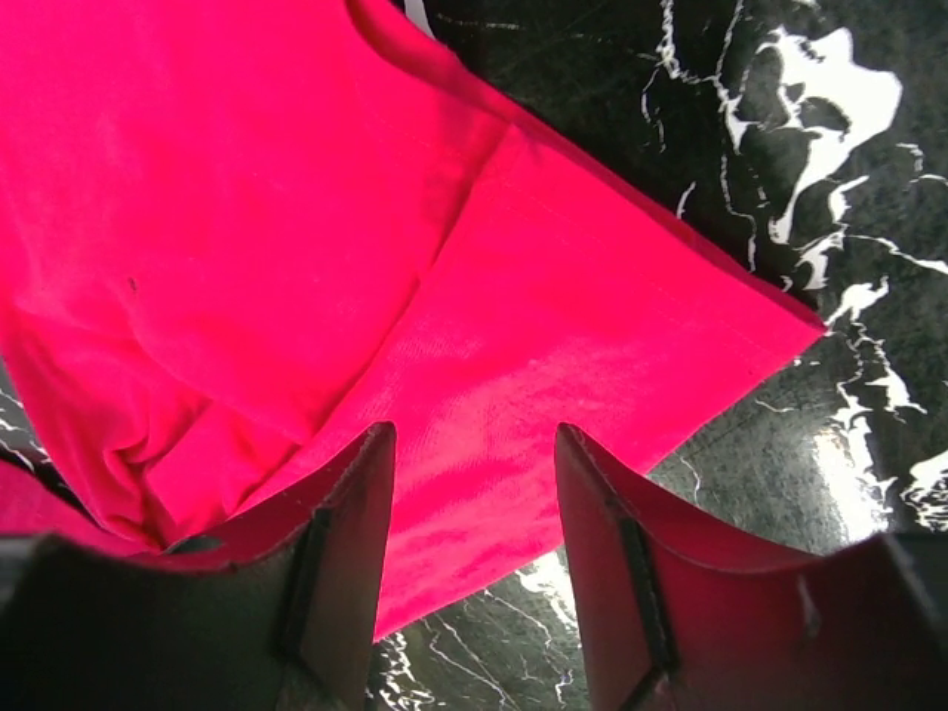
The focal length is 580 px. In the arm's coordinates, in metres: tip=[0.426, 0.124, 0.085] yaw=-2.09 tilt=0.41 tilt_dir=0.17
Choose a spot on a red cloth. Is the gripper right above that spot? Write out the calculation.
Red cloth: at (288, 236)
Going straight down, the gripper lands at: (522, 326)
Error right in the image ≈ -0.088 m
Error up in the image ≈ 0.023 m
Image right, in the arm's axes = (cos(yaw), sin(yaw)) = (cos(-2.09), sin(-2.09)) = (-0.496, -0.868)
Image up, in the arm's axes = (-sin(yaw), cos(yaw)) = (0.868, -0.496)
Move = error right × image right + error up × image up = -0.088 × (-0.496, -0.868) + 0.023 × (0.868, -0.496) = (0.064, 0.065) m
Target = tip + move = (0.426, 0.124) + (0.064, 0.065) = (0.490, 0.189) m
Distance to move = √(0.064² + 0.065²) = 0.091 m
Lined up (within 0.02 m)? 0.091 ≥ 0.02, so no
